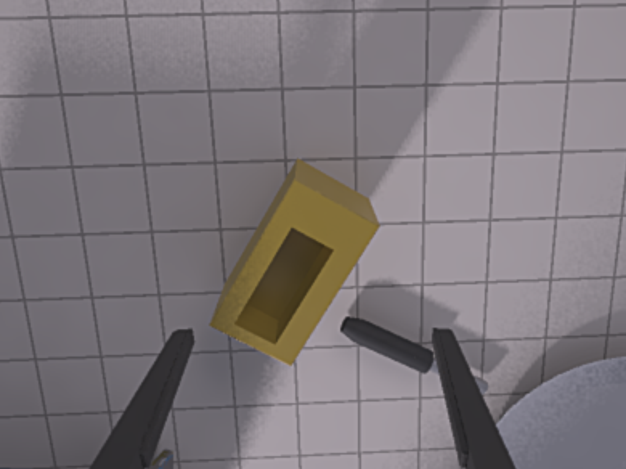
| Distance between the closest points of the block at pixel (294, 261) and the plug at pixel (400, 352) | 0.7 in |
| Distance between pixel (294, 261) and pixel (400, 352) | 2.5 in |
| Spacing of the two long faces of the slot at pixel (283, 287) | 0.7 in |
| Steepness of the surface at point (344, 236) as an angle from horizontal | 0 degrees |
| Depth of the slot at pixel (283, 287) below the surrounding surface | 0.7 in |
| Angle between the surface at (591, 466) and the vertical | 90 degrees |
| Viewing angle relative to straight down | 19 degrees |
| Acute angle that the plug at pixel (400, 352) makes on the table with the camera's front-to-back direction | 63 degrees |
